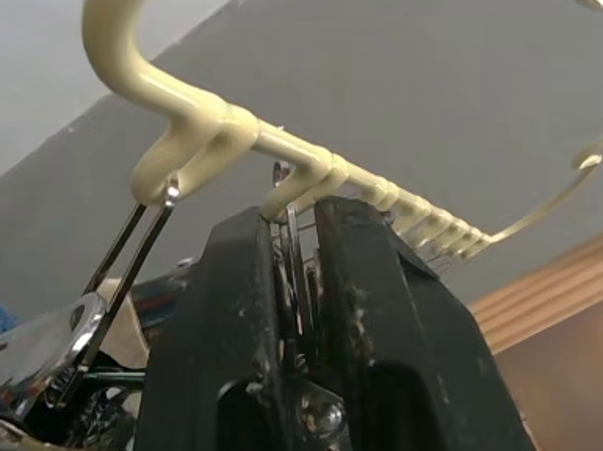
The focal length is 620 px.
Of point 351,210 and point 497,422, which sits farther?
point 351,210

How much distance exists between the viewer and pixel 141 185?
0.307 feet

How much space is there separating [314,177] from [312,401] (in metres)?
0.033

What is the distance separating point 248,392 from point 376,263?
0.077ft

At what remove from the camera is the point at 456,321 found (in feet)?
0.239

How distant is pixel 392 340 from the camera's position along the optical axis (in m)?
0.066

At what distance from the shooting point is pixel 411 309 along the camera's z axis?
2.76 inches

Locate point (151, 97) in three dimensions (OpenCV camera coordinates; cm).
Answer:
(-2.0, -1.7, 7.9)

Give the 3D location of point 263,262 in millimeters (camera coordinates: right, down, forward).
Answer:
(-5, 5, 80)

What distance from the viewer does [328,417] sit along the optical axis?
0.274 feet

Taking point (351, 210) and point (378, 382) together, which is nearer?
point (378, 382)

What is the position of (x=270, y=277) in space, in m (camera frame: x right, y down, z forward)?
(-0.004, 0.007, 0.079)

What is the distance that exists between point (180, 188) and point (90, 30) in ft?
0.086

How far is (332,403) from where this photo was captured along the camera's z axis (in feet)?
0.275

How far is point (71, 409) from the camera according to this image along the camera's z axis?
11.0 cm

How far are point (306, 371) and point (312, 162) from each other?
0.031 m

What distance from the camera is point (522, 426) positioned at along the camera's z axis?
0.064 metres

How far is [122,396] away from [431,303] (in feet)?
0.206

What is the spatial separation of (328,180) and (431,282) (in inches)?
1.07

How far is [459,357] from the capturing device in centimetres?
6.8
